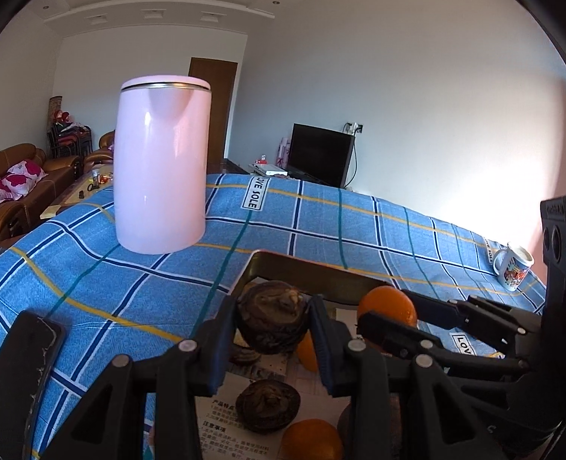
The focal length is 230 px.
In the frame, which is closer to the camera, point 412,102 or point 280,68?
point 412,102

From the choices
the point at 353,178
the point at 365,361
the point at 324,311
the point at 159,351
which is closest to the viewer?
the point at 365,361

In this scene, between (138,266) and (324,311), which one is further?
(138,266)

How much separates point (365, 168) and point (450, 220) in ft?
2.50

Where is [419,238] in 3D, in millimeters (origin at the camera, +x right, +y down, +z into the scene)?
(281, 14, 413)

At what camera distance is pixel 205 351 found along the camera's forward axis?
7.1 centimetres

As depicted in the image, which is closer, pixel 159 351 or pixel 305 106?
pixel 159 351

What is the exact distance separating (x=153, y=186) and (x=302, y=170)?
1884 mm

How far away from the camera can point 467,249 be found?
0.42 meters

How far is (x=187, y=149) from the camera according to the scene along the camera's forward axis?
0.788ft

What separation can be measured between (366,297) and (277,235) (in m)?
0.23

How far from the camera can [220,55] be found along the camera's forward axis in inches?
126.11

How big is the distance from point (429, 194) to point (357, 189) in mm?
607

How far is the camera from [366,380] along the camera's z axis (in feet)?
0.19

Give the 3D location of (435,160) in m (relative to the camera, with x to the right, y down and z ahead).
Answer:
(0.941, -0.442, 1.150)

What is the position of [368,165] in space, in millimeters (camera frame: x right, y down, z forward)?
(646, -489, 1607)

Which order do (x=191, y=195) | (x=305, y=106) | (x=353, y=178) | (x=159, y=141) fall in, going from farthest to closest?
(x=305, y=106) > (x=353, y=178) > (x=191, y=195) > (x=159, y=141)

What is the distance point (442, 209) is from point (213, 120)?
3979mm

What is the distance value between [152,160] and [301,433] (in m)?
0.28

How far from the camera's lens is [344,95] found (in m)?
1.70

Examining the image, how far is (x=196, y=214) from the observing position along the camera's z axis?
0.29 metres

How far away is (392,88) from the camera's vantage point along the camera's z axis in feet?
4.23

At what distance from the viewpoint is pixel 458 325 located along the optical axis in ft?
0.37
